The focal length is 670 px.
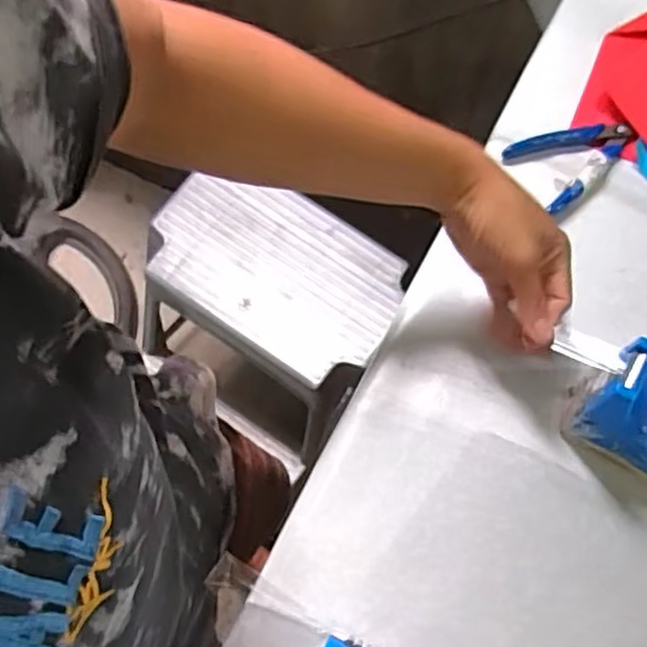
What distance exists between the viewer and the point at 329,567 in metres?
0.443

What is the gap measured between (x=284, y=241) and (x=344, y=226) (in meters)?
0.092

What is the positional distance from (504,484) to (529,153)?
11.02 inches

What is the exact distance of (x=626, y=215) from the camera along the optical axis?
21.93 inches

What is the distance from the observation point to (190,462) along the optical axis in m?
0.475

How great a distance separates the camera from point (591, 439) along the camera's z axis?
46.2 centimetres

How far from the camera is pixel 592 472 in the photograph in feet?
1.518

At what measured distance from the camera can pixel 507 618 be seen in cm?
42.4

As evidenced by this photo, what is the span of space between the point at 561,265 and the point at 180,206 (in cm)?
71.5

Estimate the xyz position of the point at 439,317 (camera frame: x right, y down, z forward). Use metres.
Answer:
(0.093, 0.001, 0.521)

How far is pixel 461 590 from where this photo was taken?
43.4 cm

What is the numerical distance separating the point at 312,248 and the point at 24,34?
783mm

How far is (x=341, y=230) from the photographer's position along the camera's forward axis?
104.2 centimetres

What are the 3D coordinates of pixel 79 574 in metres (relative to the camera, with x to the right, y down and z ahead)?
(-0.089, 0.095, 0.243)

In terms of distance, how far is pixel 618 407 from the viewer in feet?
1.368

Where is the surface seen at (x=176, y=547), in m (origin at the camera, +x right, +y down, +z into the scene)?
(-0.074, 0.117, 0.335)
